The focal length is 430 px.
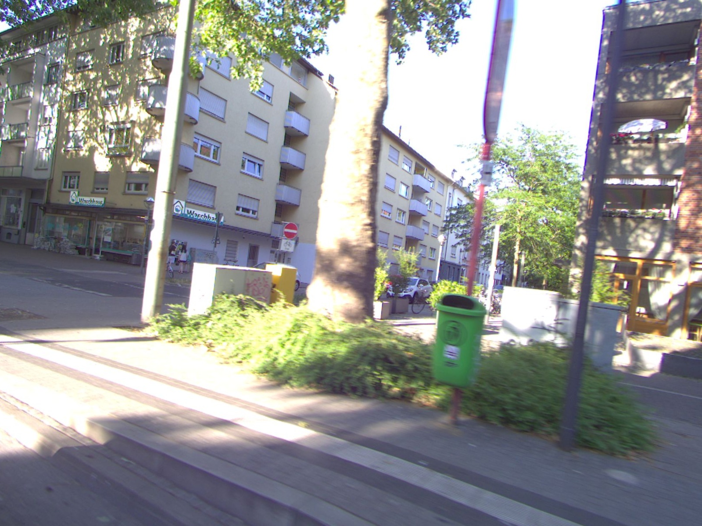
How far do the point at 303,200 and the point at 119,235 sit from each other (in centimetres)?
1467

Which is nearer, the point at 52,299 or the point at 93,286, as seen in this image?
the point at 52,299

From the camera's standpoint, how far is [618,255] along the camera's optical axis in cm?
1813

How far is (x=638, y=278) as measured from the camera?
58.6 feet

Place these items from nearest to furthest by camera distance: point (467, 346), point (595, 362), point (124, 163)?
point (467, 346), point (595, 362), point (124, 163)

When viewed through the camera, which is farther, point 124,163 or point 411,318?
point 124,163

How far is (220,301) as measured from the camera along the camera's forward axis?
7102 mm

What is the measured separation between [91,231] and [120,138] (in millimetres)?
9814

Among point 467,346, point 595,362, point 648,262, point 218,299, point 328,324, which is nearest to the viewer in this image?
point 467,346

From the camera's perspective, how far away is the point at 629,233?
18009mm

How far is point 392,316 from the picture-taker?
15539 mm

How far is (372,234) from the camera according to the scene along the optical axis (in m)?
5.25

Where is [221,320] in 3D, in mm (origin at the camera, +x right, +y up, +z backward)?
(-2062, -883, -6860)

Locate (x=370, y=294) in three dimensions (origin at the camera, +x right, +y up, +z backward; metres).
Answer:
(0.23, -0.37, -5.21)

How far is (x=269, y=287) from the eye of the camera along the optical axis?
820 centimetres

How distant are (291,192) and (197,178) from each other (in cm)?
826

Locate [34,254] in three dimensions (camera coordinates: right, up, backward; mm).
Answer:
(-18328, 456, -25027)

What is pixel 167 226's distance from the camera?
7980mm

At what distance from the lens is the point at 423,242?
52.0m

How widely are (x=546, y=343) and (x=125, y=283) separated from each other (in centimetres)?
1499

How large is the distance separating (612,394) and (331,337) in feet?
10.4

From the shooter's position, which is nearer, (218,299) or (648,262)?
(218,299)

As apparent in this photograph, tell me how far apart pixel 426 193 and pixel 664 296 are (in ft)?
115
